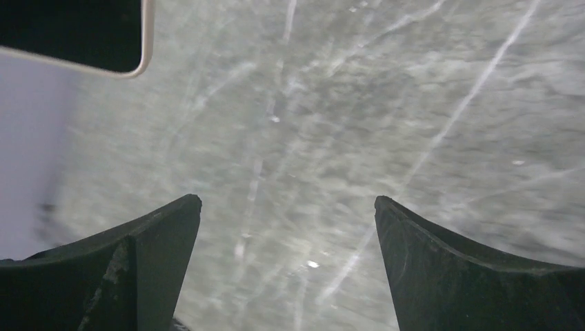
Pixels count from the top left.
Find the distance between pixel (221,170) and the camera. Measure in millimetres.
Depth: 337 mm.
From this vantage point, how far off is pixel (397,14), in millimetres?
241 mm or so.
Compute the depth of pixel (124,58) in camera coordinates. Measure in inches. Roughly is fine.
Roughly 5 in.
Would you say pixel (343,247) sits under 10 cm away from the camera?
no
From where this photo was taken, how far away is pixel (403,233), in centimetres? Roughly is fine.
That's 11 cm.
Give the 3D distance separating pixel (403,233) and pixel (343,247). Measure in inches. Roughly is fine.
Roughly 6 in in a straight line.
